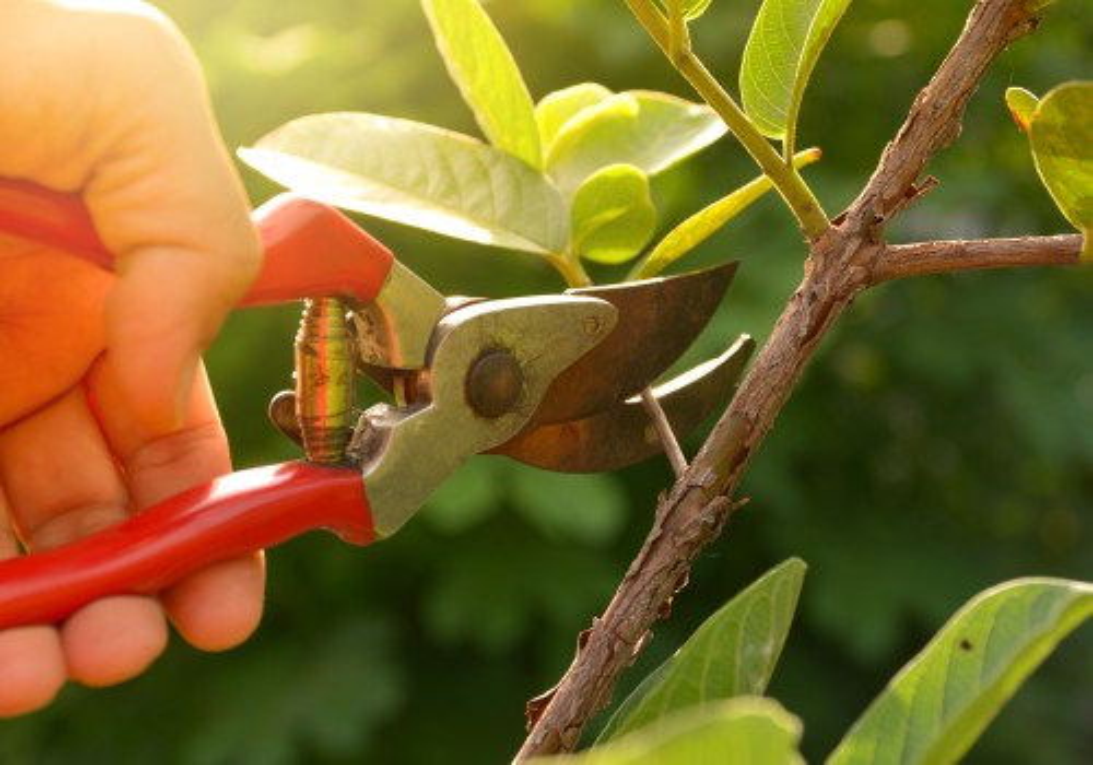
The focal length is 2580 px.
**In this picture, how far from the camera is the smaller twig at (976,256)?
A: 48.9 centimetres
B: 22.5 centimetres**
A

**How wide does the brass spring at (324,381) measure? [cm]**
1.1 centimetres.

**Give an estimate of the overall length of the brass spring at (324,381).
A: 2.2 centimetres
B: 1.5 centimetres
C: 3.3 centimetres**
C

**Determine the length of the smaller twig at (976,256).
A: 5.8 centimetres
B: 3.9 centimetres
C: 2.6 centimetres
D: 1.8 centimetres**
B

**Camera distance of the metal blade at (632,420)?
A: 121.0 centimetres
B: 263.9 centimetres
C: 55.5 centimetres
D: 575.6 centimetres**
C

